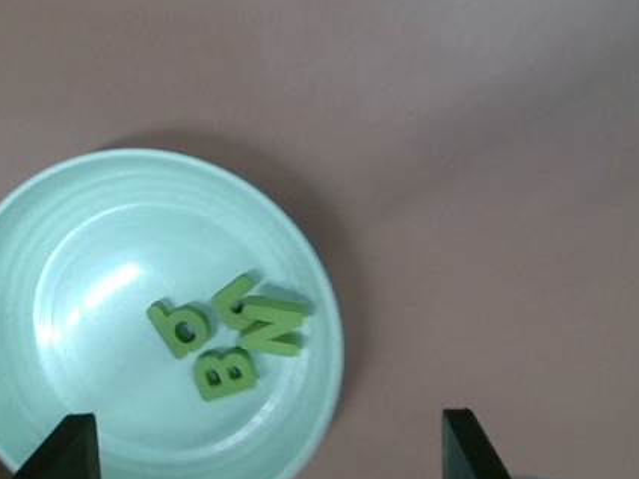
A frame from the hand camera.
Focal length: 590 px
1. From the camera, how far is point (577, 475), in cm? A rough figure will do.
~33 centimeters
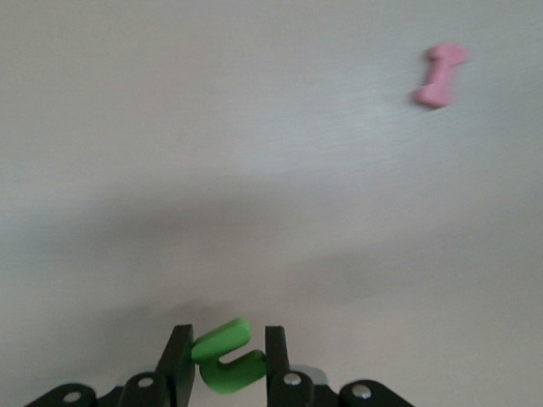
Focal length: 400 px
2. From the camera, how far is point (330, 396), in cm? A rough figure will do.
~12 centimeters
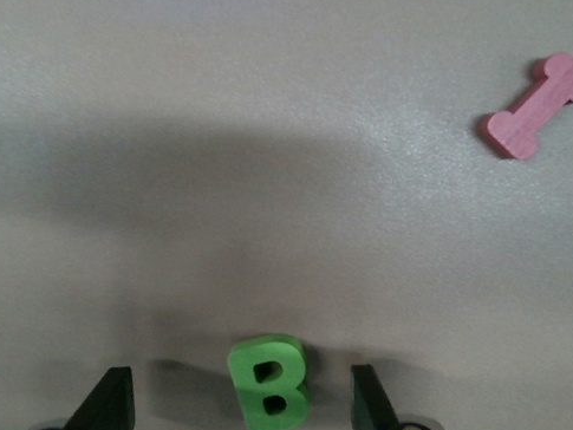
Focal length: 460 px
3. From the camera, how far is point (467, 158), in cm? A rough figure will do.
~15 centimeters
